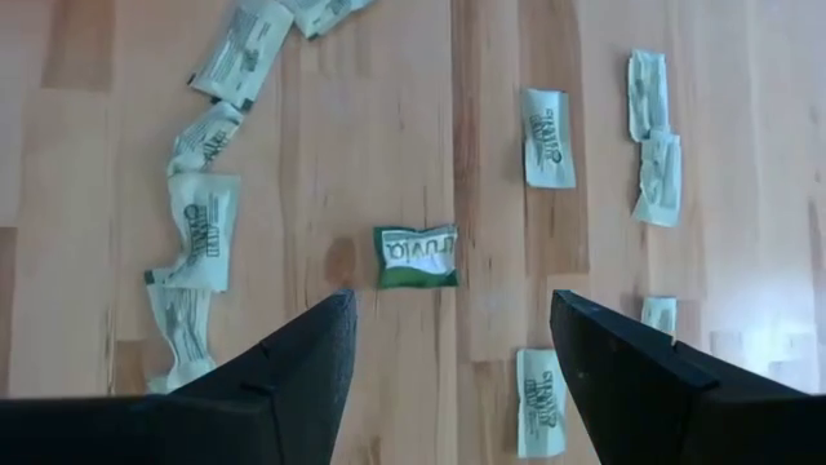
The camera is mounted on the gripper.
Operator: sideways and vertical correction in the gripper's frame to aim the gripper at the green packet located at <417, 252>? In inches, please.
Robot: Go 0.5 in to the left and 1.4 in down.
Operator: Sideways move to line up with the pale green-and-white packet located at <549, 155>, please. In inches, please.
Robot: 2.7 in to the right, roughly.
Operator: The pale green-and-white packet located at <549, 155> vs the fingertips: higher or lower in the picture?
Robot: In the picture, the pale green-and-white packet located at <549, 155> appears higher than the fingertips.
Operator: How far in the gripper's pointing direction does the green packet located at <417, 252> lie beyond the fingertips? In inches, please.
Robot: I'd say 4.7 in.
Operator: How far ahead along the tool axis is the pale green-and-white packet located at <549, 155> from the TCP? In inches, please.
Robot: Still 6.3 in.
